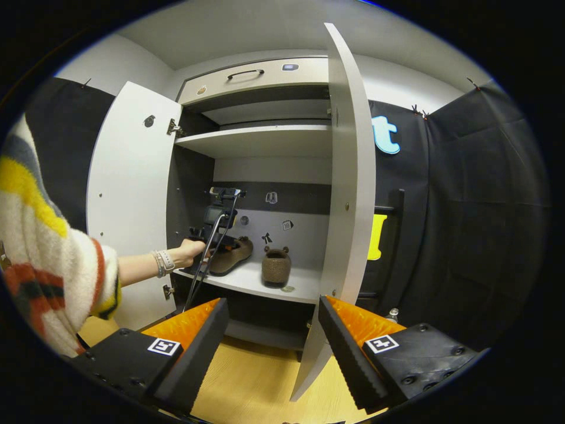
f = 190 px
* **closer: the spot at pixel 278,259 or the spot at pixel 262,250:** spot at pixel 278,259
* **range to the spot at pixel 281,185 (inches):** 28.1
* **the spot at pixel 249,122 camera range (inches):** 28.1
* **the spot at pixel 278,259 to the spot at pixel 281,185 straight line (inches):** 13.7
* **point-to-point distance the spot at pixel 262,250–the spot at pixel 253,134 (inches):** 19.4
